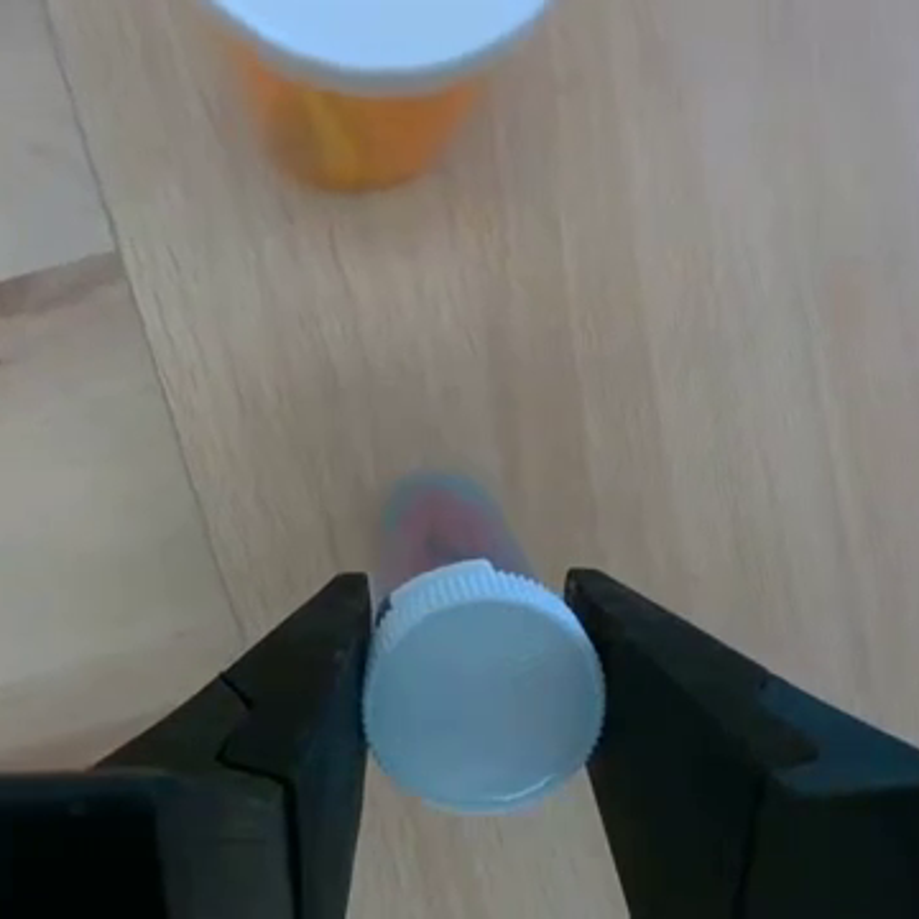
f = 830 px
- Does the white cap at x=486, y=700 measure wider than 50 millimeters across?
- no
